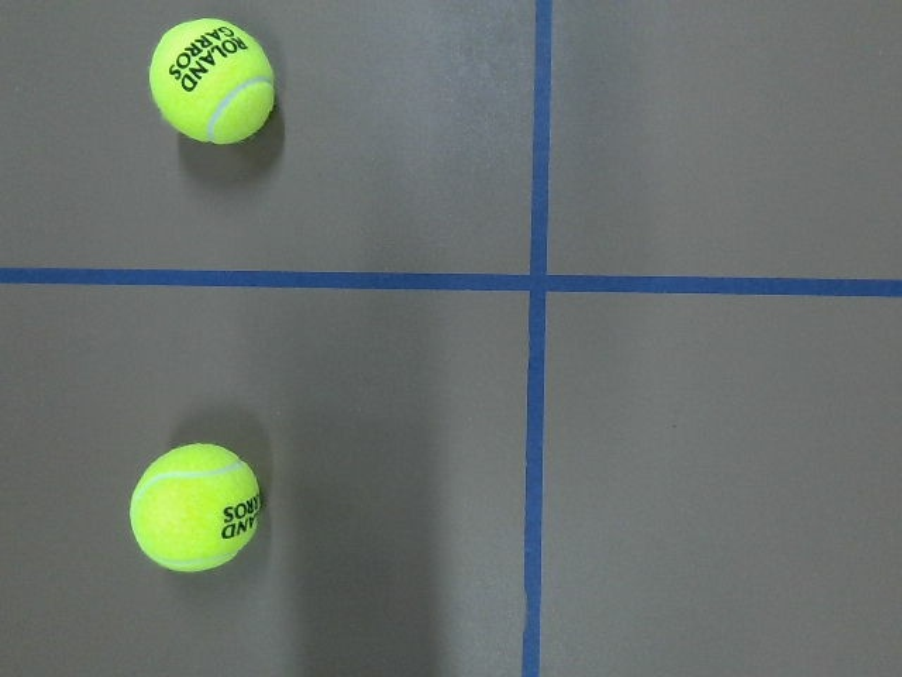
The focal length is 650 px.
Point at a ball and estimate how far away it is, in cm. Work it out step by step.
Position in the image: (195, 497)
Edges: (175, 448), (214, 566)
Apparent span = √((214 - 175)² + (566 - 448)²) = 124 px
Real span ≈ 6.7 cm
Distance from the camera = focal length · real span / apparent span = 650 · 6.7 / 124 = 35.1 cm
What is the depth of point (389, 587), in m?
0.39
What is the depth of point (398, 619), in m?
0.39
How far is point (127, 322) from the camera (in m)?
0.41
